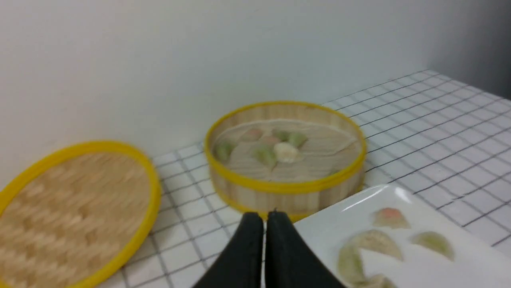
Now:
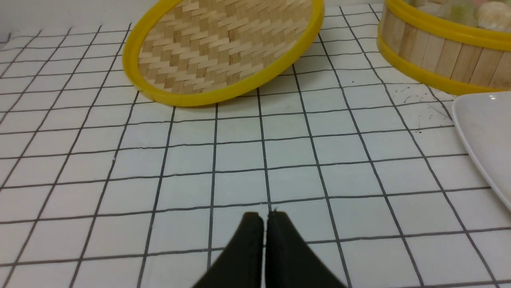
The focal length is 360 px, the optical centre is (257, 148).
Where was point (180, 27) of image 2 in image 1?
[29, 212]
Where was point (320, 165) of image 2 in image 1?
out of view
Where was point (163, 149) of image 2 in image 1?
out of view
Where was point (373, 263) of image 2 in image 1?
out of view
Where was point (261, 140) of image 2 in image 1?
out of view
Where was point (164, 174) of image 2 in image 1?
out of view
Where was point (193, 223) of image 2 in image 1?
out of view
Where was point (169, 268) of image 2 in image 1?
out of view
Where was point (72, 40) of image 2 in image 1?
out of view
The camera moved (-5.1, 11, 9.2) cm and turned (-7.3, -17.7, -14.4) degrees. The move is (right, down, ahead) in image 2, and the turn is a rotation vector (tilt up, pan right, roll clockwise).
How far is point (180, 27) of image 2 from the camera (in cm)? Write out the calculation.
Same point in image 1: (29, 212)
Lens distortion: small
Corrected for the turn = (29, 212) rotated by (7.3, 17.7, 14.4) degrees = (161, 123)
Disparity in y = 123 - 27 = 96 px
Pixels from centre = 123 - 148 = -25 px
Depth = (focal length * move down - pixels from centre * move ahead) / disparity = (360 * 11 - (-25) * 9.2) / 96 = (3960 - (-230)) / 96 = 4190 / 96 = 43.6 cm
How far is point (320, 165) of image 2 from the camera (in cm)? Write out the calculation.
Same point in image 1: out of view, so can't triangulate
Depth ≈ 32.8 cm
